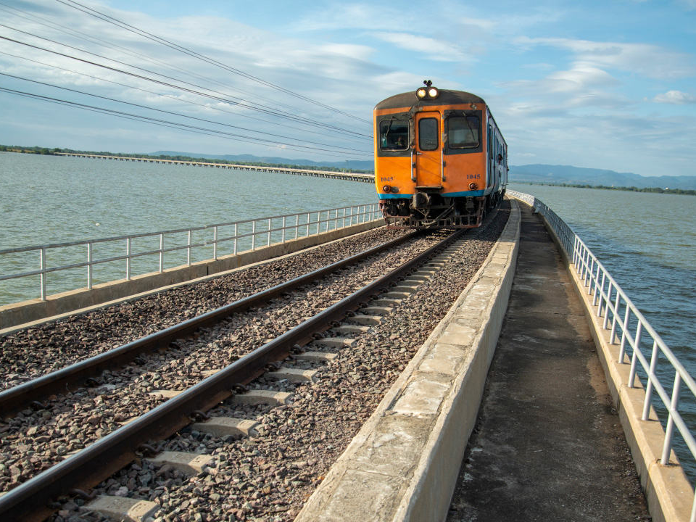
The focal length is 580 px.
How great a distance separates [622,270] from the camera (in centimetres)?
2630

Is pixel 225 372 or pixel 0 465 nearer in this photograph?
pixel 0 465

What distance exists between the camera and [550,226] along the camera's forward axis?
25146 millimetres

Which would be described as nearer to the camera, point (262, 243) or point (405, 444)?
point (405, 444)

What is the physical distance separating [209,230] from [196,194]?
4143 centimetres

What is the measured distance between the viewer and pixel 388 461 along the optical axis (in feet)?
11.6

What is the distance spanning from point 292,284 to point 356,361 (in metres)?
4.21

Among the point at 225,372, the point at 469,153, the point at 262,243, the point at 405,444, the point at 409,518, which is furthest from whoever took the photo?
the point at 262,243

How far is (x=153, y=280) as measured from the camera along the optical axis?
36.0 feet

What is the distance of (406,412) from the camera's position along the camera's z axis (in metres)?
4.30

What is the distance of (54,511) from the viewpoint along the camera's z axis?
3359 mm

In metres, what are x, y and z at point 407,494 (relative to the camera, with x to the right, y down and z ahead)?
(0.32, 1.25, 3.08)

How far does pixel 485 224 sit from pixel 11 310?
2042 centimetres

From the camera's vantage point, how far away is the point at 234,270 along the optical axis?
12.6 meters

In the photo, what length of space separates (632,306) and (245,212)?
4697 cm

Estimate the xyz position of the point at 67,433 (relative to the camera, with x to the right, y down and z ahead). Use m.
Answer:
(-2.11, 1.30, 4.35)

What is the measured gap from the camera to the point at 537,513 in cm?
398

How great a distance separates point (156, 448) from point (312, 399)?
143 cm

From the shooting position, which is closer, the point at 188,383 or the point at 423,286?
the point at 188,383

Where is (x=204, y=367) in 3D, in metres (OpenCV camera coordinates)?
(-1.47, 1.08, 5.91)

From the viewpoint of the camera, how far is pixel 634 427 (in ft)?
15.8

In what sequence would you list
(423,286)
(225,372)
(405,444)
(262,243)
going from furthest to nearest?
(262,243)
(423,286)
(225,372)
(405,444)

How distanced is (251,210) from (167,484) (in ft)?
166
